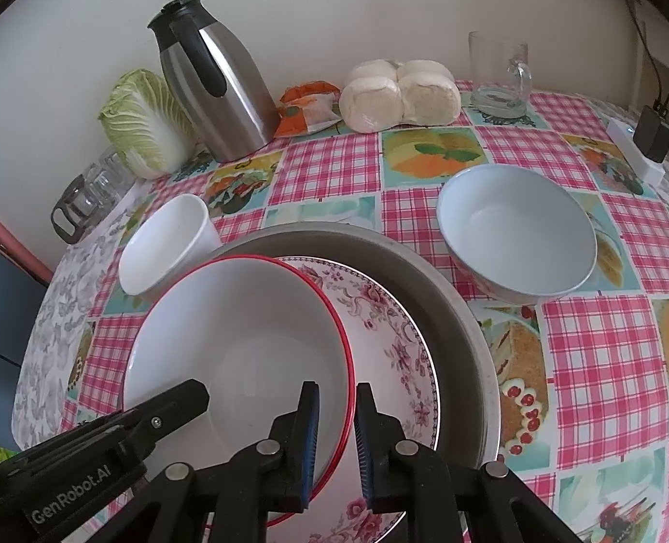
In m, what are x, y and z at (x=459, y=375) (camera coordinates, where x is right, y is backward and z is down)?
(0.057, -0.119, 0.046)

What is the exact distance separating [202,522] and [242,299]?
0.354 feet

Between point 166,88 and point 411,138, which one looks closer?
point 411,138

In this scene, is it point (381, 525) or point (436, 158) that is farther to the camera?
point (436, 158)

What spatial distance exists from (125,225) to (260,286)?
1.497ft

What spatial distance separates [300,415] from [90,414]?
1.077ft

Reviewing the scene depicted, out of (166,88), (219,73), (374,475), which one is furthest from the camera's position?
(166,88)

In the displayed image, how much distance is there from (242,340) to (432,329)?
4.07 inches

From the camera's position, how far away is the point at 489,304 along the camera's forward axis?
7.52 inches

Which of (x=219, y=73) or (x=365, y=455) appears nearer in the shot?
(x=365, y=455)

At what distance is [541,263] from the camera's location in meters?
0.17

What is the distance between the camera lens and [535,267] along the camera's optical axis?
0.552 feet

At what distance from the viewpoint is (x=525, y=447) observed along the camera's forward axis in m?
0.13

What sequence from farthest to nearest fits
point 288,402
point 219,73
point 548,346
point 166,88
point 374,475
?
1. point 166,88
2. point 219,73
3. point 548,346
4. point 288,402
5. point 374,475

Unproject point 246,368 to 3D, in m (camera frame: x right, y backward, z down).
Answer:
(-0.049, -0.155, 0.054)

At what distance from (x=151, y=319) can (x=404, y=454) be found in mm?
129

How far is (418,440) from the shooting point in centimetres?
11.2

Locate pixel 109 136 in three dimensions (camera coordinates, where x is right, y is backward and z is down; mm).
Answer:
(-369, -353, -245)

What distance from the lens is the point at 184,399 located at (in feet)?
0.40

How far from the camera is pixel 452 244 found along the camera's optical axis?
175 mm

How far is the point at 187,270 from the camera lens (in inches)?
8.90

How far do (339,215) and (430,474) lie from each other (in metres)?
0.24

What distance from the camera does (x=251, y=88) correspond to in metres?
0.35
